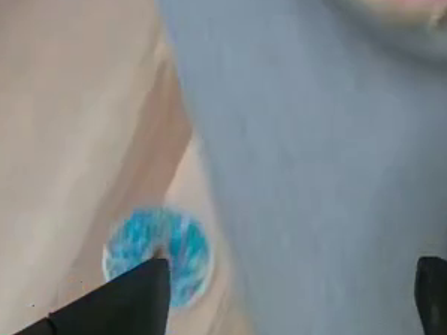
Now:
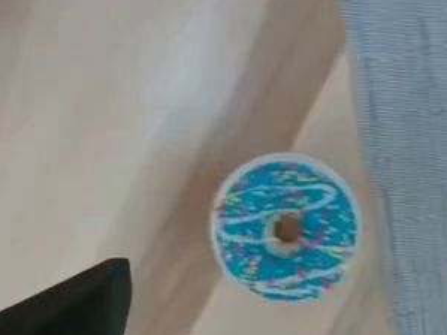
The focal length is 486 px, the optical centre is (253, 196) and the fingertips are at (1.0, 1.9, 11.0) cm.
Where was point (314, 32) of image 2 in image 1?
[170, 132]
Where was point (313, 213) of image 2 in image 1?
[175, 238]
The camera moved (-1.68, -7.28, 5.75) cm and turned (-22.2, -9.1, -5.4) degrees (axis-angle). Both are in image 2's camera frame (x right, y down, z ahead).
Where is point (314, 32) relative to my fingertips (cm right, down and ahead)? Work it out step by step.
In image 1: (170, 132)
Lens distortion: small
Without the rotation = (170, 132) rotated by (22.2, 9.1, 5.4) degrees = (260, -84)
Parallax in y = -84 - 32 = -116 px
Pixels from centre = -84 - 196 = -280 px
Depth = (focal length * move down - pixels from centre * move ahead) / parallax = (486 * (-7.28) - (-280) * 5.75) / (-116) = (-3538.08 - (-1610)) / (-116) = -1928.08 / (-116) = 16.6 cm
Right of the camera = (x - centre x) * depth / focal length = (314 - 253) * 16.6 / 486 = 2.1 cm
Down from the camera = (y - centre y) * depth / focal length = (32 - 196) * 16.6 / 486 = -5.6 cm
Offset = (right, down, depth) - fingertips = (2.1, -5.6, 16.6) - (1.0, 1.9, 11.0) = (1.1, -7.5, 5.6) cm
Between the fingers? no
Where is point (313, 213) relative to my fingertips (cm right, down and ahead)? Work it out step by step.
In image 1: (175, 238)
Lens distortion: small
Without the rotation = (175, 238) rotated by (22.2, 9.1, 5.4) degrees = (257, 41)
Parallax in y = 41 - 213 = -172 px
Pixels from centre = 41 - 196 = -155 px
Depth = (focal length * move down - pixels from centre * move ahead) / parallax = (486 * (-7.28) - (-155) * 5.75) / (-172) = (-3538.08 - (-891.25)) / (-172) = -2646.83 / (-172) = 15.4 cm
Right of the camera = (x - centre x) * depth / focal length = (313 - 253) * 15.4 / 486 = 1.9 cm
Down from the camera = (y - centre y) * depth / focal length = (213 - 196) * 15.4 / 486 = 0.5 cm
Offset = (right, down, depth) - fingertips = (1.9, 0.5, 15.4) - (1.0, 1.9, 11.0) = (0.9, -1.4, 4.4) cm
Between the fingers? no
